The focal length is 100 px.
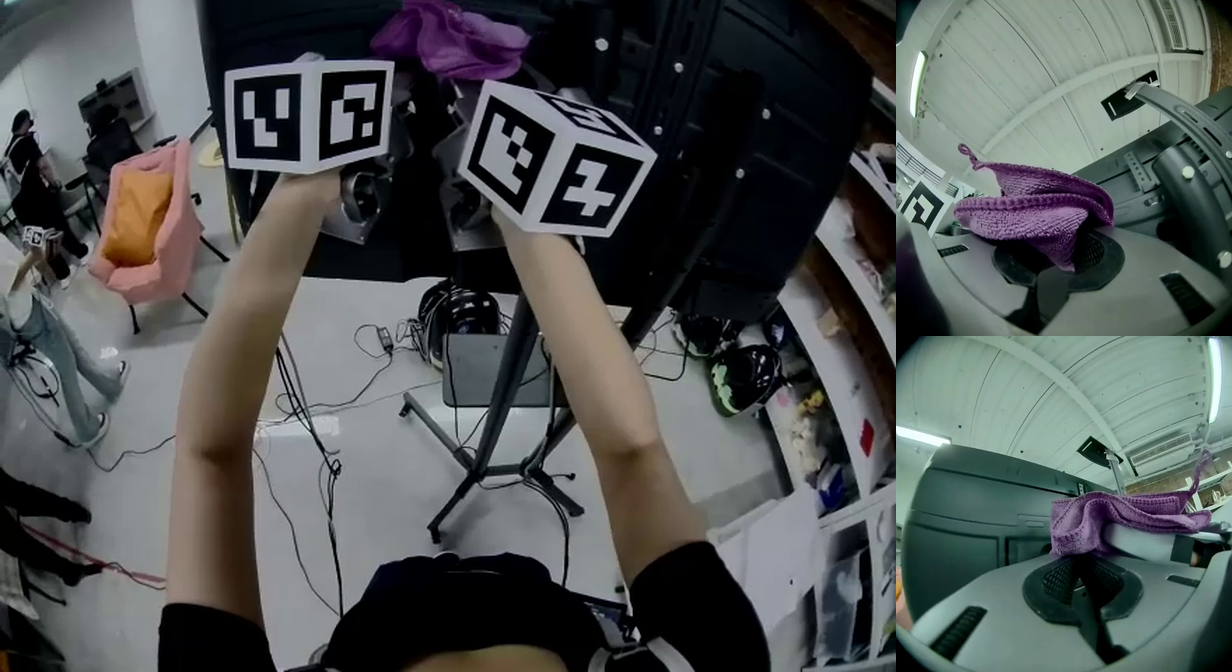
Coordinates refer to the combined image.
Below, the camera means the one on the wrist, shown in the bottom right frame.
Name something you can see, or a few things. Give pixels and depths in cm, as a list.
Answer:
- cloth (1128,518): 6.9 cm

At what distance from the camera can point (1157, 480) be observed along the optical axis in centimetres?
166.6

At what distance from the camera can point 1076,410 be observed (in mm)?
988

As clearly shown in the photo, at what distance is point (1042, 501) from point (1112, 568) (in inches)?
9.34

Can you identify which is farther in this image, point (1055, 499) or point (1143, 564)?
point (1055, 499)

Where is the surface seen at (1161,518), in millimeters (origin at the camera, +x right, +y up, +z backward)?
(68, -11, -50)

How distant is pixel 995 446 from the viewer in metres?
1.40

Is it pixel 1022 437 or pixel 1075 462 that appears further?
pixel 1075 462

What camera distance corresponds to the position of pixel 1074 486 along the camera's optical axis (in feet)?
1.22

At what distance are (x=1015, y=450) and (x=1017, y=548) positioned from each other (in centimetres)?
187.6

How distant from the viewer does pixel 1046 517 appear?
0.26m

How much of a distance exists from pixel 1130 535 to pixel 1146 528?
1.4 centimetres

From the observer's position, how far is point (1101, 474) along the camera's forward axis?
2.33 m

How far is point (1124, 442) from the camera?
139.7cm

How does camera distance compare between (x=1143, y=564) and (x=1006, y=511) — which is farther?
(x=1006, y=511)

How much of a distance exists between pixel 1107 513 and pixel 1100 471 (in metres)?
2.43

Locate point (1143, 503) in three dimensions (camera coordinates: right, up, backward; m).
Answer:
(0.068, 0.001, -0.069)

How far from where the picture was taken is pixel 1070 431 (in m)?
1.29
